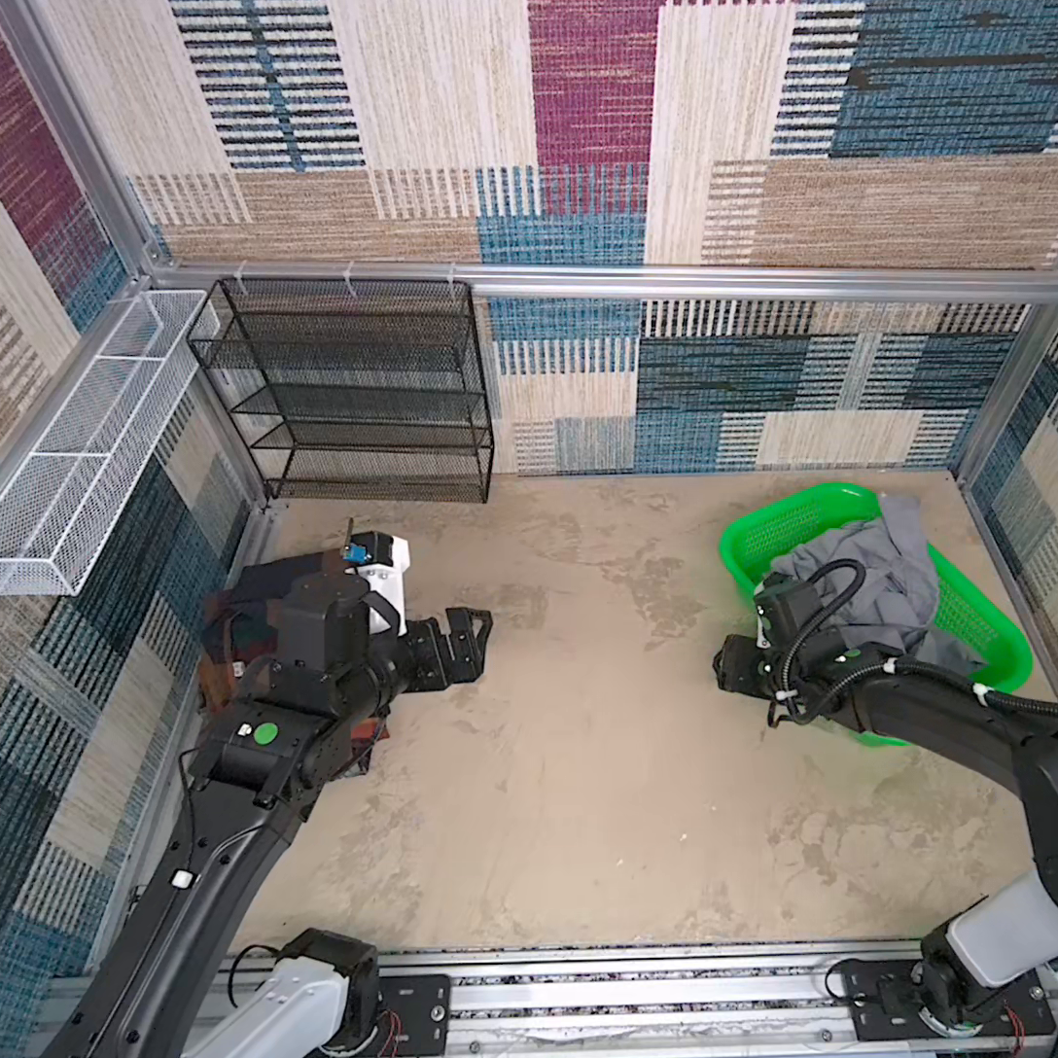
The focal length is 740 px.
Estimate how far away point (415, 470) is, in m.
1.252
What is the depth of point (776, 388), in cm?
115.7
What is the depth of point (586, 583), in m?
1.112
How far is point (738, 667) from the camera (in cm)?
84.1
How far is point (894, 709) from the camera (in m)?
0.623
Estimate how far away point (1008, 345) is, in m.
1.094
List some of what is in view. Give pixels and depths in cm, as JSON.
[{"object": "black wire shelf rack", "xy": [402, 411], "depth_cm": 116.8}]
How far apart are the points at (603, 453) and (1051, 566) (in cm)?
69.1
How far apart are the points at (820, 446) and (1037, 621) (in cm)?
42.1
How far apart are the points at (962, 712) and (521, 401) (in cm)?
80.1
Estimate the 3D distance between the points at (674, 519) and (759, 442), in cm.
20.5
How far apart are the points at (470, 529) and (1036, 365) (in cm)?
88.0
